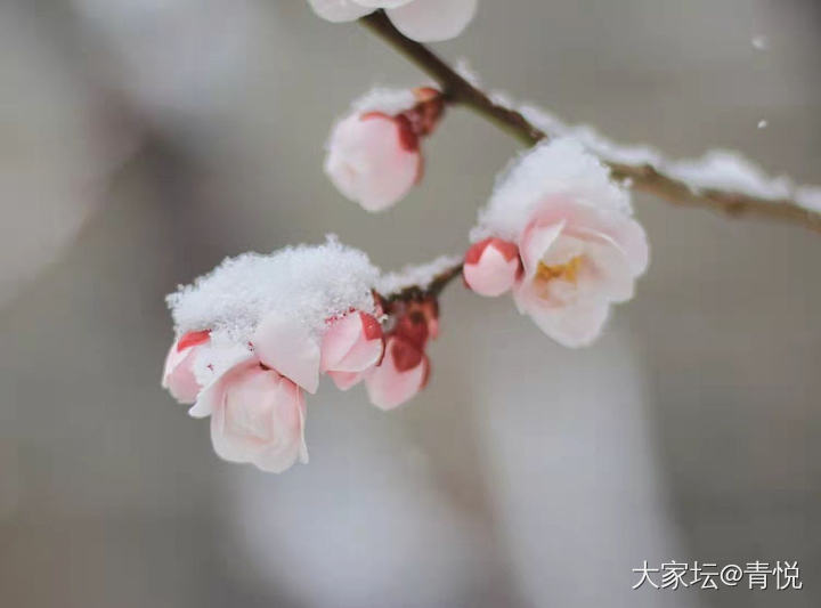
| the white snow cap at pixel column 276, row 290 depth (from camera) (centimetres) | 16 |
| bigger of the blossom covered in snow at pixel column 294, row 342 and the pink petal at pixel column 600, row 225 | blossom covered in snow |
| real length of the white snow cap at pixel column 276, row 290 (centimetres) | 3 |
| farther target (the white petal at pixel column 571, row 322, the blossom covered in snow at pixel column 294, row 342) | white petal |
